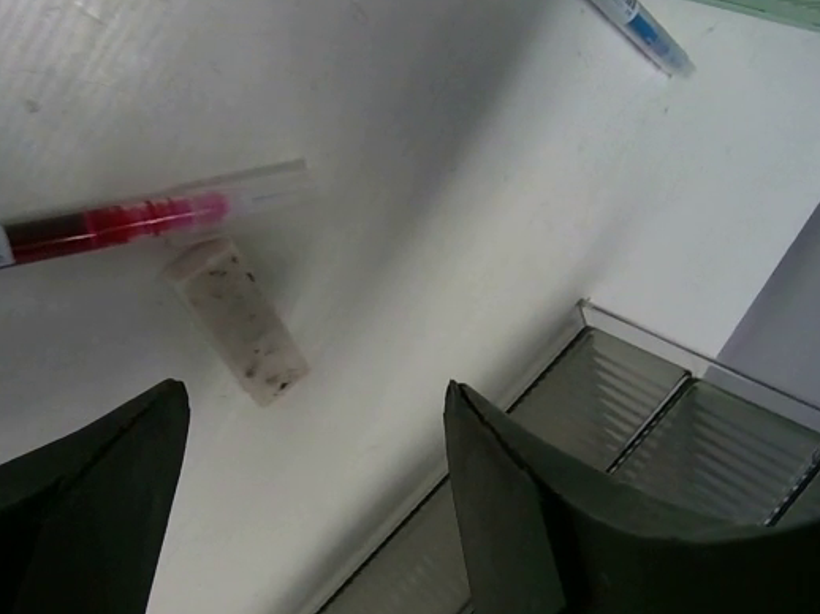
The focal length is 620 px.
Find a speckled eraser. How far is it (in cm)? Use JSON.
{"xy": [211, 277], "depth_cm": 16.9}
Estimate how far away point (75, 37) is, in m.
0.136
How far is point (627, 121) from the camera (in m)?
0.253
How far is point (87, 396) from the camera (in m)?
0.172
